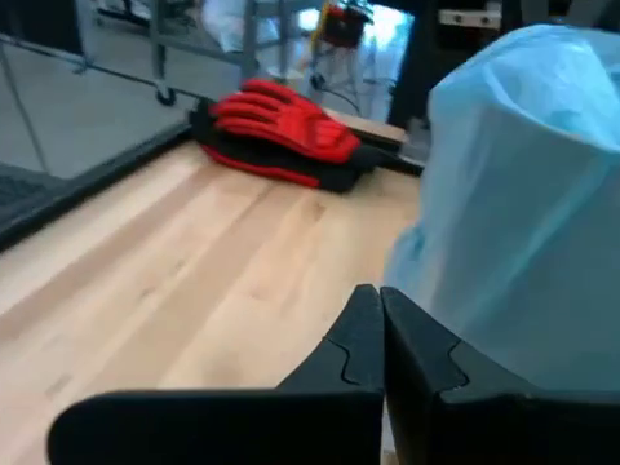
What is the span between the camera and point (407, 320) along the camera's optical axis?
0.269 feet

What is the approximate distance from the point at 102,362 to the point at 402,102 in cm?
198.9

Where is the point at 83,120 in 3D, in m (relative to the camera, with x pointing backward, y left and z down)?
(-2.332, 1.202, -0.595)

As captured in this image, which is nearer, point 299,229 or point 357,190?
point 299,229

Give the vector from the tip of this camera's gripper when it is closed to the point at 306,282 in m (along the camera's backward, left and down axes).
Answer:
(-0.282, 0.022, 0.026)

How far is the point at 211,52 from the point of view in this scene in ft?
7.871

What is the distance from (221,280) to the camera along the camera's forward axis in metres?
0.375

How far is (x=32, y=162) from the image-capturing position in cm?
192.5

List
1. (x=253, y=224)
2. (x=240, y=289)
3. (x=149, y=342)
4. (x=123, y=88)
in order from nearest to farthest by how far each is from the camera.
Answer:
1. (x=149, y=342)
2. (x=240, y=289)
3. (x=253, y=224)
4. (x=123, y=88)

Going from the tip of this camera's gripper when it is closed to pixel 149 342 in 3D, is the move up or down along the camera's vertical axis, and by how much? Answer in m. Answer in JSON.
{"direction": "down", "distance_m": 0.060}

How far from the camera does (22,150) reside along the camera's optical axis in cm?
199.4

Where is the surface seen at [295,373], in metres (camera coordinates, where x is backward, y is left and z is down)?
(-0.063, 0.002, 0.021)

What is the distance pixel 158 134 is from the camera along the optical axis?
21.71 inches

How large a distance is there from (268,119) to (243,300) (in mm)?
267

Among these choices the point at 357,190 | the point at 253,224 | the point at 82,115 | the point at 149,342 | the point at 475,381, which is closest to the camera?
the point at 475,381

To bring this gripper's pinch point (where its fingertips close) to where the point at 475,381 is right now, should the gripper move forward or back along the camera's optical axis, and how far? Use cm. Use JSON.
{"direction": "back", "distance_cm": 5.0}

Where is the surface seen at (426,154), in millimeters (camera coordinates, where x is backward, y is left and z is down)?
(-614, -175, -117)

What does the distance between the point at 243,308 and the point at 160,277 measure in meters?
0.079

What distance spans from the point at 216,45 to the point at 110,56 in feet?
3.845

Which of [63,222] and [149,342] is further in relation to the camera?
[63,222]

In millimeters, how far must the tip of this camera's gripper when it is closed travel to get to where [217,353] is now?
233

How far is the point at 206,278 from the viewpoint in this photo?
375 mm

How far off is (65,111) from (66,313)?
2.466 m

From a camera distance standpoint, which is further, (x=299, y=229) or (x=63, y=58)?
(x=63, y=58)

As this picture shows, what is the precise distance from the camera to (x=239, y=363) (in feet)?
1.010

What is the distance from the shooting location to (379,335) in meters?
0.076

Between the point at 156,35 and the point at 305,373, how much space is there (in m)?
2.823
